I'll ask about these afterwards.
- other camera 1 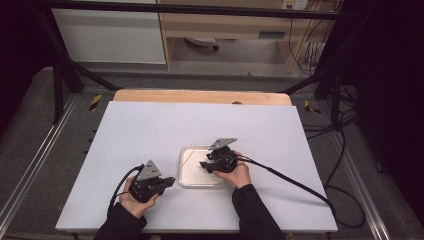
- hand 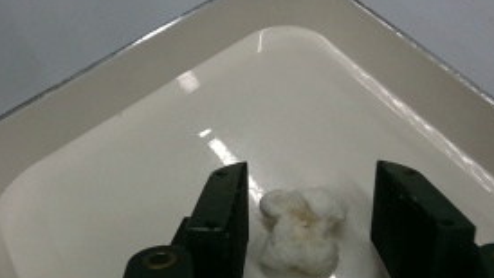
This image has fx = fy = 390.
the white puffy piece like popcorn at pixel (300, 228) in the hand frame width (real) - 1.9 cm.
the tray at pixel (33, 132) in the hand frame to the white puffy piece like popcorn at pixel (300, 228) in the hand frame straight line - 9.4 cm.
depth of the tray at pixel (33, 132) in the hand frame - 12.8 cm.
